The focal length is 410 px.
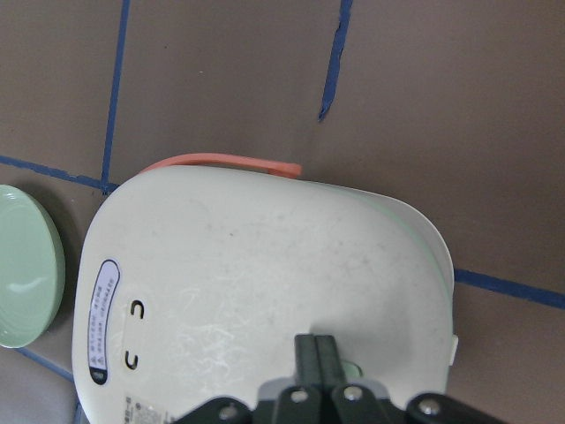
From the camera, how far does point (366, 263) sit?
152mm

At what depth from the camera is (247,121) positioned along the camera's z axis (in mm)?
374

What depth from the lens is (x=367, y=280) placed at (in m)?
0.151

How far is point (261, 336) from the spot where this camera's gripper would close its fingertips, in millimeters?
24

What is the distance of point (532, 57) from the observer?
0.279 metres

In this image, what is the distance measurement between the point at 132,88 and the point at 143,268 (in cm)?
30.3

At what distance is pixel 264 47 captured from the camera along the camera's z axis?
0.364 meters

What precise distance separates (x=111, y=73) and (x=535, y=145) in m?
0.410

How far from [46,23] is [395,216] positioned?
510 millimetres

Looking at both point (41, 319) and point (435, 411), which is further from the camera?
point (41, 319)

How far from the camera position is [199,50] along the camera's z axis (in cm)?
39.3

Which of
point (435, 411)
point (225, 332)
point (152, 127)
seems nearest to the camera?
point (435, 411)

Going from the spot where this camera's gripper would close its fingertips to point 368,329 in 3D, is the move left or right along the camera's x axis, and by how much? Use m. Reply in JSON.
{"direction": "right", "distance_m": 0.019}

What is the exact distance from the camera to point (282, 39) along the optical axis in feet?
1.168

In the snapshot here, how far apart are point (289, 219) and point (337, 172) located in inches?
7.24

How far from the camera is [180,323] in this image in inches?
7.13

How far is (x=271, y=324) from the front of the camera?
0.535 ft

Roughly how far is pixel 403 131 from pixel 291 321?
20.8cm

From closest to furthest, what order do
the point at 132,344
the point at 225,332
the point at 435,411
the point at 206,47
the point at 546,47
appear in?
the point at 435,411 → the point at 225,332 → the point at 132,344 → the point at 546,47 → the point at 206,47

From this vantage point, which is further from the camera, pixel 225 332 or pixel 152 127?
pixel 152 127

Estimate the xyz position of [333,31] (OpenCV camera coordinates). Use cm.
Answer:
(3.8, -14.7, 33.7)

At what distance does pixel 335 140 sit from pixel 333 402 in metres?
0.256

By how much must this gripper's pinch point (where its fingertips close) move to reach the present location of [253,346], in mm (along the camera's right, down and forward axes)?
(-25, -4, 7)

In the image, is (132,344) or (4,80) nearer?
(132,344)

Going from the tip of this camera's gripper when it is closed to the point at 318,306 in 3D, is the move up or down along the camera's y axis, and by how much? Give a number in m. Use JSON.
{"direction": "up", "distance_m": 0.023}

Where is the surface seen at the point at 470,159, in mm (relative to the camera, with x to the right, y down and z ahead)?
(134, -36, 298)

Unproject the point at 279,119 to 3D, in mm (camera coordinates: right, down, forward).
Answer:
(-7, -79, 361)
